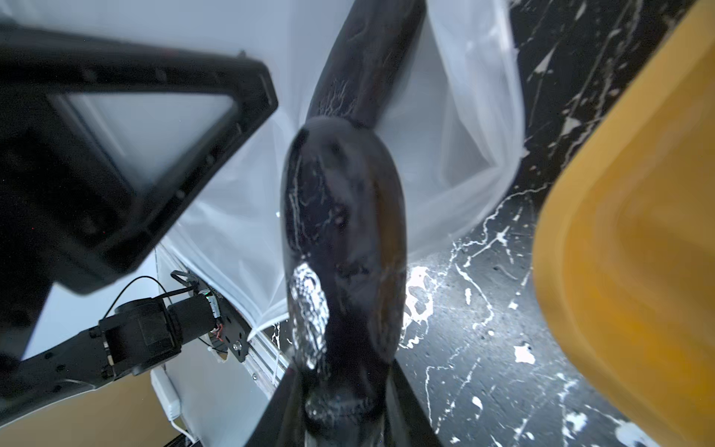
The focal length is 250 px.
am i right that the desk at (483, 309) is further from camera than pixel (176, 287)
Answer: No.
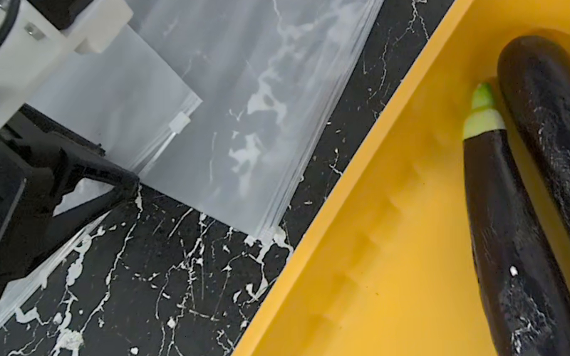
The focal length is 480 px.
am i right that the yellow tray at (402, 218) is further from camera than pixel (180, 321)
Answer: No.
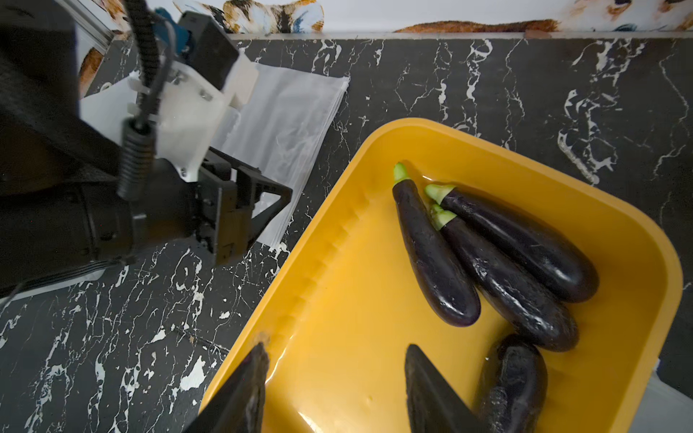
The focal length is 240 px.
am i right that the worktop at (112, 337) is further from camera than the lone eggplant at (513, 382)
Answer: Yes.
